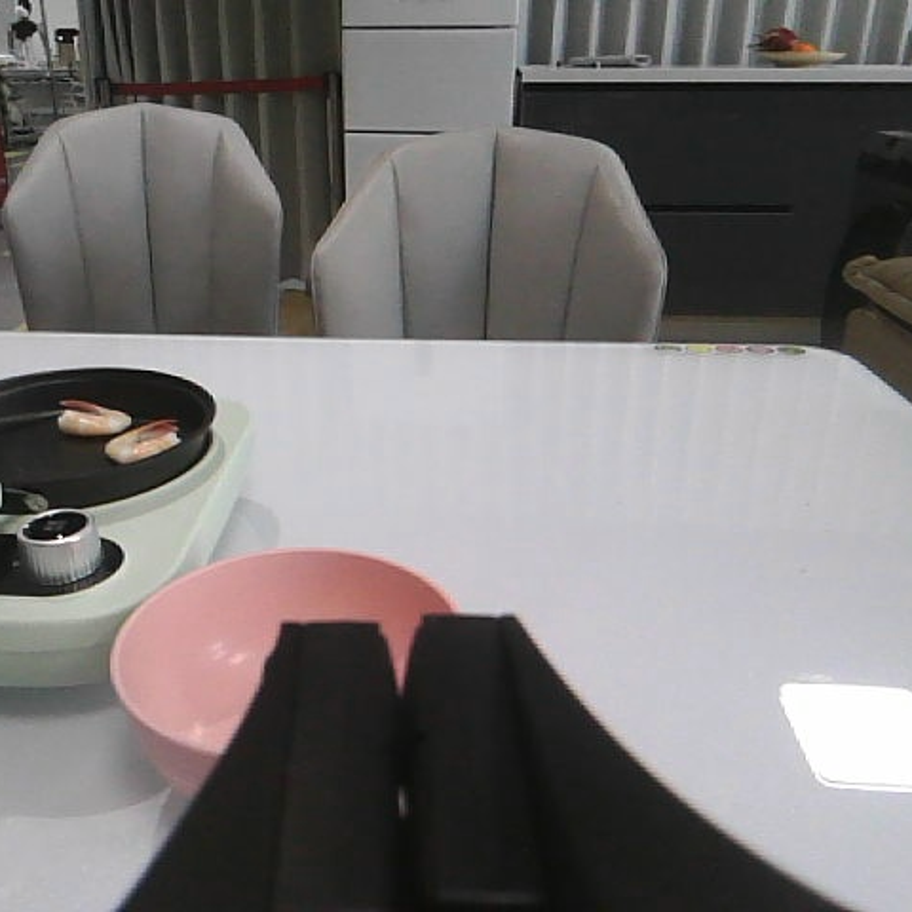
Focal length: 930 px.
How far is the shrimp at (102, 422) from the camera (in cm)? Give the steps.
Physical size: about 3.9 cm
Endpoints: (59, 415), (127, 426)
Size in the image = sqrt((127 - 59)^2 + (426 - 415)^2) = 69 px
Depth = focal length * physical size / size in the image = 930 * 3.9 / 69 = 52.6 cm
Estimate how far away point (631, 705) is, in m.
0.41
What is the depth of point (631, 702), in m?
0.41
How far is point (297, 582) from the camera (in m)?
0.40
